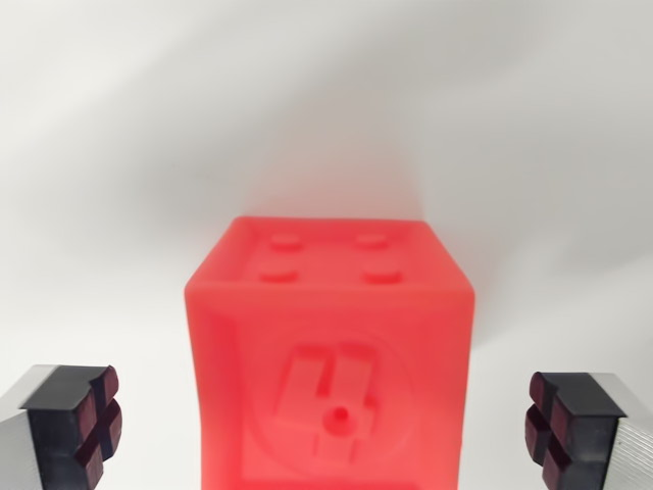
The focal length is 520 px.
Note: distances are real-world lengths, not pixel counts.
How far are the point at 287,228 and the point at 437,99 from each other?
0.052 m

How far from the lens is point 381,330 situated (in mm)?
101

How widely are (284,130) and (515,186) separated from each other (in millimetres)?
65

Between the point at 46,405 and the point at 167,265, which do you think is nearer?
the point at 46,405

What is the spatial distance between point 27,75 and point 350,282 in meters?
0.103

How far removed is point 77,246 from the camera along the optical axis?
149 mm

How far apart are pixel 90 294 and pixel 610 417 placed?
0.449 ft

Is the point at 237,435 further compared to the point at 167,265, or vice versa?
the point at 167,265

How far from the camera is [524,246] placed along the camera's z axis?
147mm

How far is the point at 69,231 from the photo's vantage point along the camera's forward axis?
0.484 ft

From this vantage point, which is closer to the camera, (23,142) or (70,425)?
(70,425)

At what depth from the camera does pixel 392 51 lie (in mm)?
132

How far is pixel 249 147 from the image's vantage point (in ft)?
0.459

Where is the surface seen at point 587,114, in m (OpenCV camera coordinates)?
(0.066, -0.034, 0.136)

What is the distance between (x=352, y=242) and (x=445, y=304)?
0.121 ft

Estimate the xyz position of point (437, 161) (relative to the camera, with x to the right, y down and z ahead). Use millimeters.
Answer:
(28, -23, 140)

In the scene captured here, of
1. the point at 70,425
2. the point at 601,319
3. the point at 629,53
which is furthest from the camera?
the point at 601,319

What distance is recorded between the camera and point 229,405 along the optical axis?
4.09 inches

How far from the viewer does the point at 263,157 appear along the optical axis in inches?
5.53

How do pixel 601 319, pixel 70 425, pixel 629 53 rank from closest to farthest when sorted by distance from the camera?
pixel 70 425 < pixel 629 53 < pixel 601 319

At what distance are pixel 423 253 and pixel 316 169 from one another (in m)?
0.040

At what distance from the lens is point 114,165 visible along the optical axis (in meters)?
0.142

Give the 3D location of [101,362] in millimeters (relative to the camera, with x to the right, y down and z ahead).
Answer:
(-72, 36, 160)
